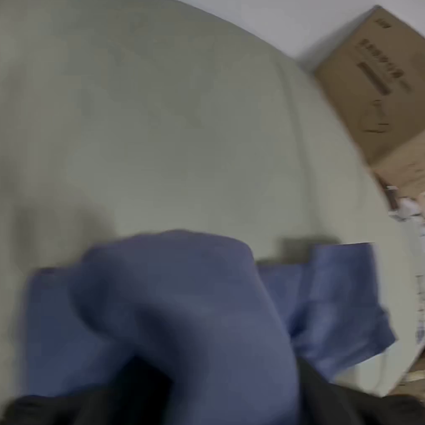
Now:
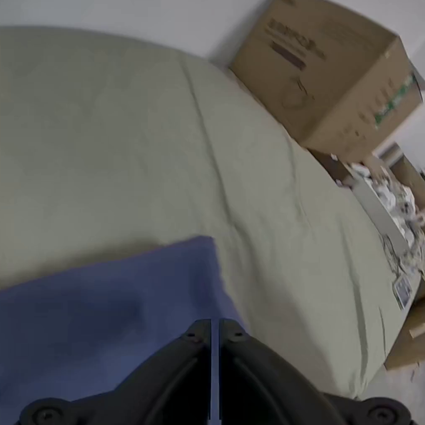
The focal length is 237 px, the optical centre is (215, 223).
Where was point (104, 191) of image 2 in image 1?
[227, 167]
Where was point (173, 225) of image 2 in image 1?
[280, 214]
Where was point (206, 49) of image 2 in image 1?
[296, 51]
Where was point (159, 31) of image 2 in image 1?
[257, 22]
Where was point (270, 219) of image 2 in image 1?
[345, 230]
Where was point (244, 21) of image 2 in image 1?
[337, 34]
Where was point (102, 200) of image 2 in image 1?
[226, 174]
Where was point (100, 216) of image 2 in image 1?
[225, 188]
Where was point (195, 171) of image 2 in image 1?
[295, 170]
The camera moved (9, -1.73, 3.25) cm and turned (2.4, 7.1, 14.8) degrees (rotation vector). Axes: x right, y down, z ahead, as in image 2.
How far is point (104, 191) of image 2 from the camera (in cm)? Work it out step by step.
In image 1: (227, 167)
Lens distortion: too large to triangulate
Depth ≈ 24.9 cm
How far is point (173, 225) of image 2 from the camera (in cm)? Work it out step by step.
In image 1: (280, 214)
Lens distortion: small
Without the rotation = (280, 214) rotated by (-2.4, -7.1, -14.8) degrees = (246, 212)
Shift in x = 246 − 173 = 73 px
Pixels from centre = 246 − 215 = 31 px
Depth = (focal length × move right − pixels from centre × move ahead) ÷ shift = (237 × 9 − 31 × 3.25) ÷ 73 = (2133 − 100.75) ÷ 73 = 2032.25 ÷ 73 = 27.8 cm
